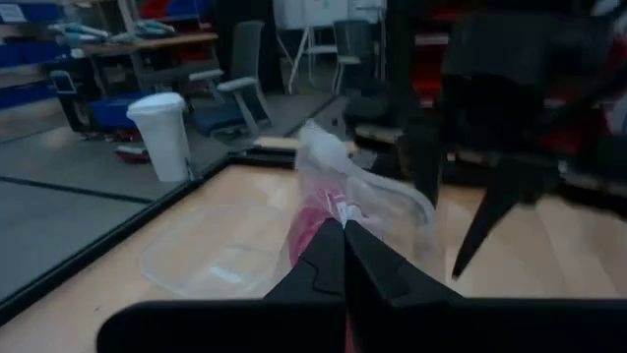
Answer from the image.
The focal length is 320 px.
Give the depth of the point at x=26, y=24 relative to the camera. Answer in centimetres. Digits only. 388.7
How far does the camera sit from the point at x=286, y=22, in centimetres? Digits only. 428.1
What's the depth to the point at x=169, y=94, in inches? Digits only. 99.5
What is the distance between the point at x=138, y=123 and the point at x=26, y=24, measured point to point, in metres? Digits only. 3.073
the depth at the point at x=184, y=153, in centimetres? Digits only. 255.5
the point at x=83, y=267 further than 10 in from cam yes
